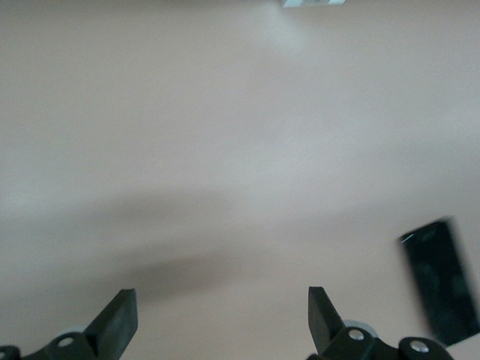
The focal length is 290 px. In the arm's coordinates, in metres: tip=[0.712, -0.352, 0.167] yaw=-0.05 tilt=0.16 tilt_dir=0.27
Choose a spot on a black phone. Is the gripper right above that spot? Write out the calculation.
Black phone: at (429, 245)
Where the gripper would land: (211, 231)
Offset right in the image ≈ 0.282 m
Offset up in the image ≈ -0.032 m
Image right, in the arm's axes = (cos(yaw), sin(yaw)) = (cos(-0.05), sin(-0.05)) = (0.999, -0.050)
Image up, in the arm's axes = (-sin(yaw), cos(yaw)) = (0.050, 0.999)
Move = offset right × image right + offset up × image up = 0.282 × (0.999, -0.050) + (-0.032) × (0.050, 0.999) = (0.280, -0.046) m
Goal = tip + move = (0.712, -0.352) + (0.280, -0.046) = (0.992, -0.398) m
Length of the move = √(0.280² + (-0.046)²) = 0.284 m
Lined up (within 0.02 m)? 0.284 ≥ 0.02, so no
